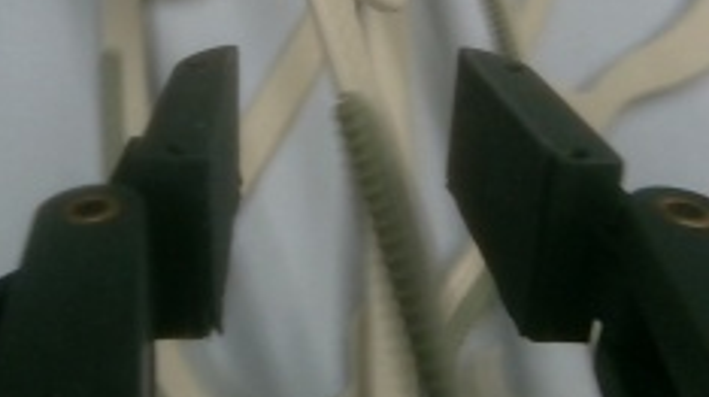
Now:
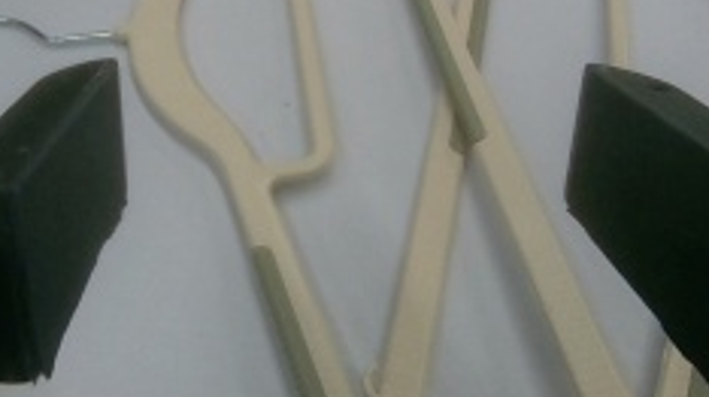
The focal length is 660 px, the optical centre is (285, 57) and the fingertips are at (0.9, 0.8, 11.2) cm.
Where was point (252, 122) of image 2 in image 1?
out of view
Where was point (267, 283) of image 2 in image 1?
[109, 89]
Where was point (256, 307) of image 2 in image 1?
[93, 111]
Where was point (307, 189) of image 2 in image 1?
out of view
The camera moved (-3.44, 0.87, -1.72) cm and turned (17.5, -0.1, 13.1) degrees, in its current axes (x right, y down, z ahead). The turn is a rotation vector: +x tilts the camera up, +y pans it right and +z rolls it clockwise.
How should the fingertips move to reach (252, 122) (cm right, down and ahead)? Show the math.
In image 1: out of view, so can't triangulate
Estimated depth ≈ 23.1 cm
Right of the camera = (x − centre x) × depth / focal length = (252 − 285) × 23.1 / 660 = -1.2 cm
Down from the camera = (y − centre y) × depth / focal length = (122 − 57) × 23.1 / 660 = 2.3 cm
From the fingertips = (right, down, depth) − fingertips = (-1.2, 2.3, 23.1) − (0.9, 0.8, 11.2) = (-2.1, 1.5, 11.9) cm
Between the fingers? no
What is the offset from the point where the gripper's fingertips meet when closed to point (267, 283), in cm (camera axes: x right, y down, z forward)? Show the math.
In image 1: (109, 89)
Lens distortion: small
Corrected for the turn = (109, 89) rotated by (-17.5, 0.1, -13.1) degrees = (134, 342)
Disparity in x = 134 − 267 = -133 px
Pixels from centre = 134 − 285 = -151 px
Depth = (focal length × move right − pixels from centre × move ahead) / disparity = (660 × (-3.44) − (-151) × (-1.72)) / (-133) = (-2270.4 − 259.72) / (-133) = -2530.12 / (-133) = 19.0 cm
Right of the camera = (x − centre x) × depth / focal length = (267 − 285) × 19.0 / 660 = -0.5 cm
Down from the camera = (y − centre y) × depth / focal length = (283 − 57) × 19.0 / 660 = 6.5 cm
From the fingertips = (right, down, depth) − fingertips = (-0.5, 6.5, 19.0) − (0.9, 0.8, 11.2) = (-1.4, 5.7, 7.8) cm
Between the fingers? no
